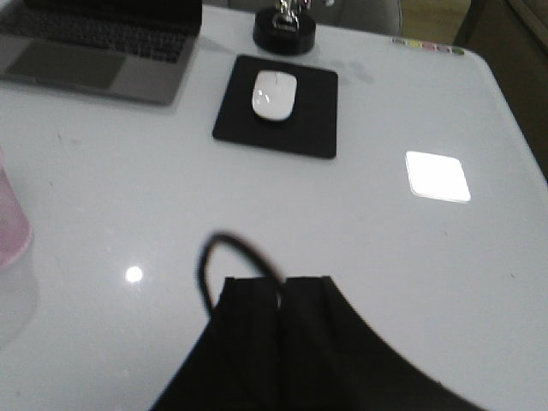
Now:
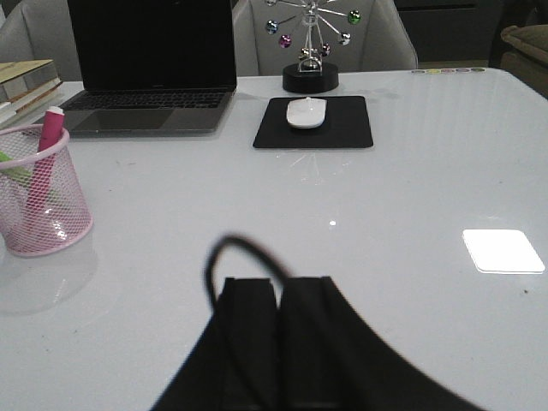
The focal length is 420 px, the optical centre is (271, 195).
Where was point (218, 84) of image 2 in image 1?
[180, 18]
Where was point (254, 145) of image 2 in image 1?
[214, 135]
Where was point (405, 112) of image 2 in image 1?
[375, 107]
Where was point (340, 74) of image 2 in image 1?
[317, 29]
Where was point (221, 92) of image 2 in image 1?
[182, 34]
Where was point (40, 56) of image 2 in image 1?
out of view
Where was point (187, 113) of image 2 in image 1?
[141, 67]
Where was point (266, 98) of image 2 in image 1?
[233, 52]
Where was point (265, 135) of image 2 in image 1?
[225, 121]
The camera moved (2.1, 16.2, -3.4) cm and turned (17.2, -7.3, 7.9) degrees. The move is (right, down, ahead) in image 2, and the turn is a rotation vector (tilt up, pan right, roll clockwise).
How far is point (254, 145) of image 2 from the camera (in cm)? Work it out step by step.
Same point in image 1: (214, 135)
Lens distortion: small
With the camera's turn undone = (214, 135) rotated by (-17.2, 7.3, -7.9) degrees = (269, 266)
Disparity in y = 266 - 145 = 121 px
Pixels from centre = 266 - 195 = 71 px
Depth = (focal length × move down - pixels from centre × move ahead) / disparity = (420 × 16.2 - 71 × (-3.4)) / 121 = (6804 - (-241.4)) / 121 = 7045.4 / 121 = 58.2 cm
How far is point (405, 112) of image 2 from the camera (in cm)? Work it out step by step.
Same point in image 1: (375, 107)
Lens distortion: small
With the camera's turn undone = (375, 107) rotated by (-17.2, 7.3, -7.9) degrees = (426, 216)
Disparity in y = 216 - 112 = 104 px
Pixels from centre = 216 - 195 = 21 px
Depth = (focal length × move down - pixels from centre × move ahead) / disparity = (420 × 16.2 - 21 × (-3.4)) / 104 = (6804 - (-71.4)) / 104 = 6875.4 / 104 = 66.1 cm
